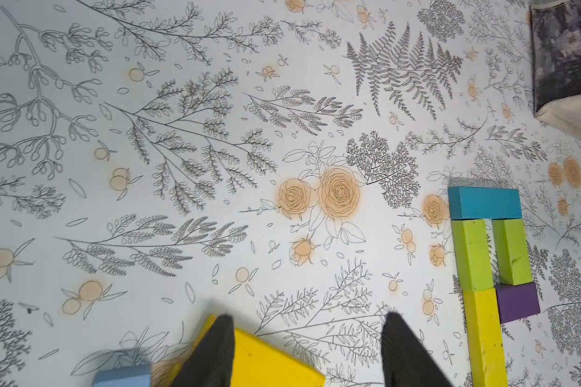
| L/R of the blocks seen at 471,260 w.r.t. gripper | Right. |
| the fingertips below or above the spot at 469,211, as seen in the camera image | Below. |
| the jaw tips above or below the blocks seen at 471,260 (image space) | Below. |
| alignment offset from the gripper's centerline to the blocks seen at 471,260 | 15.7 cm to the right / 13.0 cm down. |
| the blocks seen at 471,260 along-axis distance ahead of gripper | 15.6 cm. |
